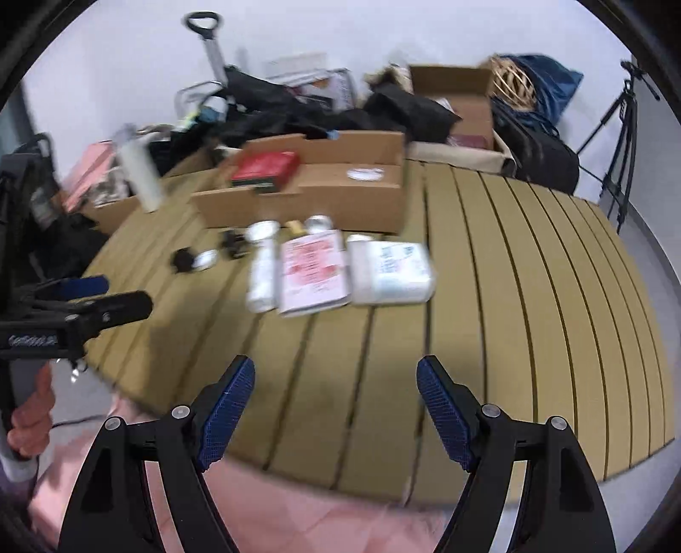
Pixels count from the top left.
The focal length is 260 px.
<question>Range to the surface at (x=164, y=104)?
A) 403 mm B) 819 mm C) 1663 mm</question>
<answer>B)</answer>
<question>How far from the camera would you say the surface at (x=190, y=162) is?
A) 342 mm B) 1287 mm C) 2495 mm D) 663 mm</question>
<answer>D)</answer>
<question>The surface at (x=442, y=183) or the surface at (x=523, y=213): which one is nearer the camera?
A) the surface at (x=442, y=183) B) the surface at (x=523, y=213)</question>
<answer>B)</answer>
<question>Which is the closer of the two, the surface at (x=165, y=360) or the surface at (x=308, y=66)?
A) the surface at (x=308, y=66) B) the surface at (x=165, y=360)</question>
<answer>B)</answer>
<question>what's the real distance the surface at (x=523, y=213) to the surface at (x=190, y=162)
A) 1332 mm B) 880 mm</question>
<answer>B)</answer>
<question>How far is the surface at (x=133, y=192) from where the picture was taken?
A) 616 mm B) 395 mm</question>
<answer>A)</answer>
